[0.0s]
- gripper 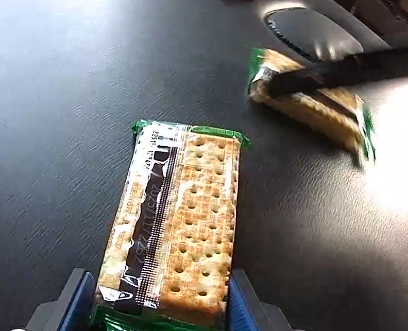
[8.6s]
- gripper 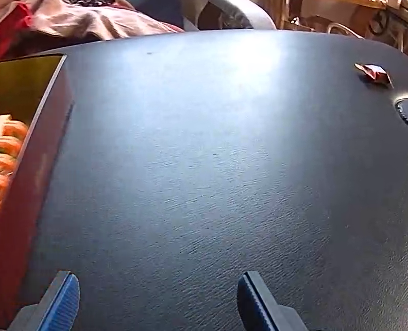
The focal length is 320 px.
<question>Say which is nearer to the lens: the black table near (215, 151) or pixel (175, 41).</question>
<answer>the black table near (215, 151)</answer>
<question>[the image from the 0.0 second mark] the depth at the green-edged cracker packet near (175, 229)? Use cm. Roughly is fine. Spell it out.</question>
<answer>twelve centimetres</answer>
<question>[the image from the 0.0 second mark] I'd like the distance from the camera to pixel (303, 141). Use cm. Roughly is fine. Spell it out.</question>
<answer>twenty-one centimetres</answer>
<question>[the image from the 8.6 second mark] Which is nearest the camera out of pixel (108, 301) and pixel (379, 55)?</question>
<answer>pixel (108, 301)</answer>
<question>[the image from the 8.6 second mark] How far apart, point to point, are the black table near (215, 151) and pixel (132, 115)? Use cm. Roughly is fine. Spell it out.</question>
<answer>nine centimetres</answer>
